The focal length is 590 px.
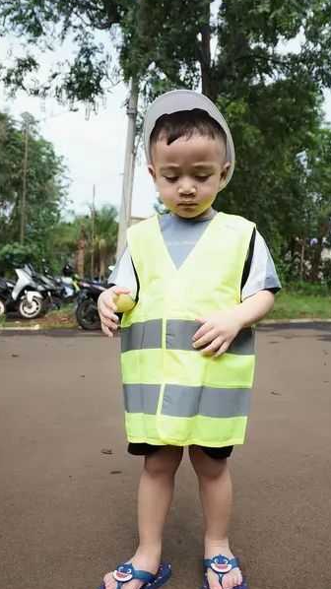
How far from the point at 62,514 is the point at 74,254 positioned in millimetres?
36408

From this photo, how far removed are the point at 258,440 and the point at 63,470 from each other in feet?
3.99

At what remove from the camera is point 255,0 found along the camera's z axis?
929cm

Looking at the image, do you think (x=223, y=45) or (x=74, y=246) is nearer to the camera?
(x=223, y=45)

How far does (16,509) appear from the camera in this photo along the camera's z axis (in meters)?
2.59

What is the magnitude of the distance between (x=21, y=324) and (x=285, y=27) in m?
6.88

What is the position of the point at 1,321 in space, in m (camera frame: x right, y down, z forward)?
(-2.91, 0.48, 10.64)

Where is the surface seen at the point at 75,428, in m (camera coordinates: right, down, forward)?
(-0.58, 0.86, 3.85)

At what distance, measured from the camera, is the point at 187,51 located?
36.8 feet

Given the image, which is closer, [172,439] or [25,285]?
[172,439]

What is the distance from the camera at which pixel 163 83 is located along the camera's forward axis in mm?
10486

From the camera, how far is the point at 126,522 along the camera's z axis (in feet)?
8.08

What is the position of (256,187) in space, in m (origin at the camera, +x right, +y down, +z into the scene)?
(2.15, -2.53, 13.87)

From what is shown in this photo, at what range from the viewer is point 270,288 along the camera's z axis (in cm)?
193

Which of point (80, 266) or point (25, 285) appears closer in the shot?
point (25, 285)

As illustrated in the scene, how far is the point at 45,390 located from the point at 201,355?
347 cm

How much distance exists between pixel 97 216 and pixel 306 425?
36463 millimetres

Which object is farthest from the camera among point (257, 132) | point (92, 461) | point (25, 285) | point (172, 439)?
point (257, 132)

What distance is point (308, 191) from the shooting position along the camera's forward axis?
904 inches

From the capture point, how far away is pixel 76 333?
9508 mm

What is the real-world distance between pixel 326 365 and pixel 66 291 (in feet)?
33.3

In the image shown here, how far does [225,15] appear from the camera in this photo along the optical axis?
10471 mm

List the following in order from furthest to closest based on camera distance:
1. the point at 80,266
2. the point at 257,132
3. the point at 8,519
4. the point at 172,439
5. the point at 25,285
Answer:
1. the point at 80,266
2. the point at 257,132
3. the point at 25,285
4. the point at 8,519
5. the point at 172,439
